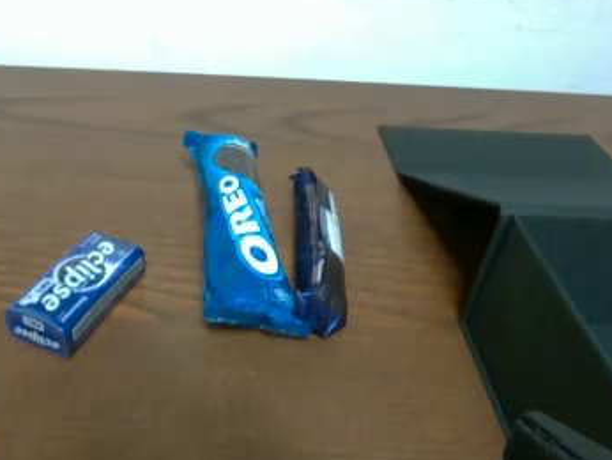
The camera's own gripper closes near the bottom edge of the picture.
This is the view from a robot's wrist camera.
Input: Camera-to-small blue Eclipse gum packet at 57,314 range?
Output: around 29 cm
Input: how far in front of the tool tip is the blue Oreo packet at 250,296, along the approach
Output: around 19 cm
Input: The gripper needs to line up with the small blue Eclipse gum packet at 57,314; what side-to-side move does that take?
Output: 9 cm to the left
